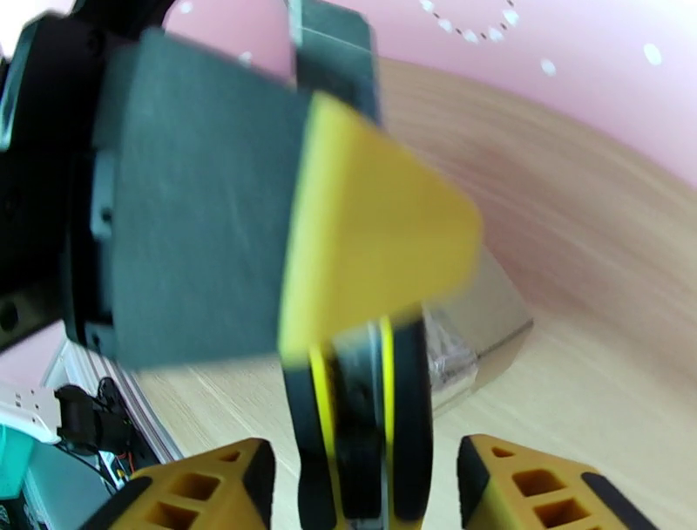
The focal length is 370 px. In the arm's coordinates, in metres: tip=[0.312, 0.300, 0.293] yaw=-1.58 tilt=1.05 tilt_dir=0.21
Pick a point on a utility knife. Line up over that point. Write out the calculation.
Utility knife: pixel (362, 391)
Spot straight below the gripper: (368, 454)
Error right in the image ~ 0.006 m
Error up in the image ~ 0.014 m
Image right, in the arm's axes = (cos(yaw), sin(yaw)) = (cos(-1.58), sin(-1.58)) = (-0.009, -1.000)
Image up, in the arm's axes = (-sin(yaw), cos(yaw)) = (1.000, -0.009)
Move = error right * image right + error up * image up = 0.006 * (-0.009, -1.000) + 0.014 * (1.000, -0.009) = (0.014, -0.006) m
Target = tip + move = (0.312, 0.300) + (0.014, -0.006) = (0.326, 0.294) m
Distance to move = sqrt(0.014**2 + (-0.006)**2) = 0.015 m
Lined up before moving (within 0.02 m)? 0.015 < 0.02, so yes
